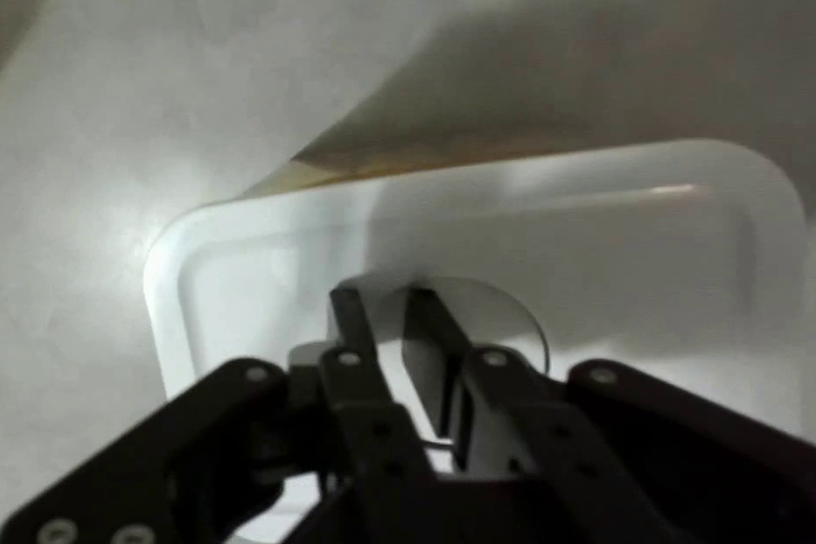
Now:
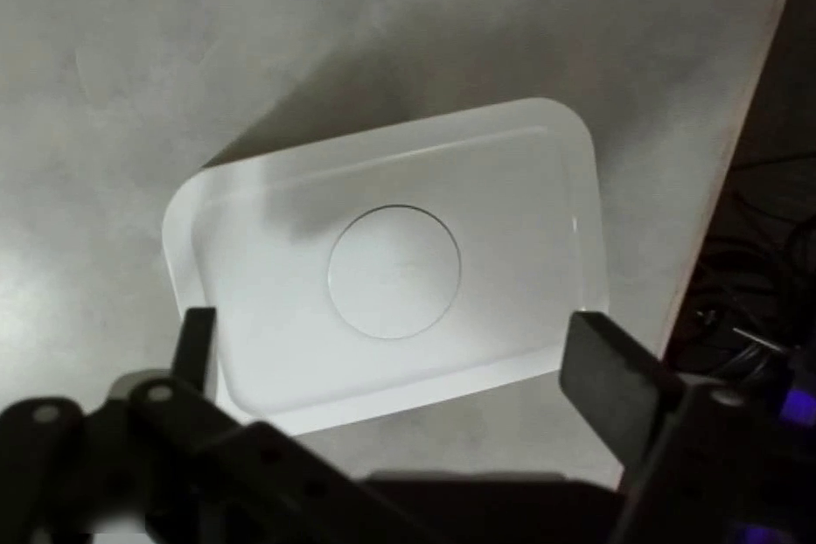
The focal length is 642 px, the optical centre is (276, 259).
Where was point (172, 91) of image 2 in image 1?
[303, 20]
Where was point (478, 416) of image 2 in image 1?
hidden
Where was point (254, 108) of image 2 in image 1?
[402, 38]
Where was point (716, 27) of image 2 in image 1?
out of view
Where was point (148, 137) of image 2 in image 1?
[273, 77]
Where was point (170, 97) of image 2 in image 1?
[300, 27]
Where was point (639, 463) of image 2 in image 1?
on the gripper
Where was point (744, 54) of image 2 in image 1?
out of view
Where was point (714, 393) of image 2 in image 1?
on the gripper
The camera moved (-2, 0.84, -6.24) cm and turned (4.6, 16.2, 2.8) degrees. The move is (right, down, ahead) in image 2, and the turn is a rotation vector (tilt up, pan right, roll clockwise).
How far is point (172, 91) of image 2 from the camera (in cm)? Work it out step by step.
Same point in image 1: (303, 20)
Lens distortion: small
Without the rotation = (303, 20) rotated by (-4.6, -16.2, -2.8) degrees = (109, 74)
Parallax in x = 109 - 172 = -63 px
Pixels from centre = 109 - 276 = -167 px
Depth = (focal length · move right - pixels from centre · move ahead) / parallax = (642 · (-2) - (-167) · (-6.24)) / (-63) = (-1284 - 1042.08) / (-63) = -2326.08 / (-63) = 36.9 cm
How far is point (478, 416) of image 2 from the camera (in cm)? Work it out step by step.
Same point in image 1: hidden, so can't triangulate
Estimated depth ≈ 42.4 cm
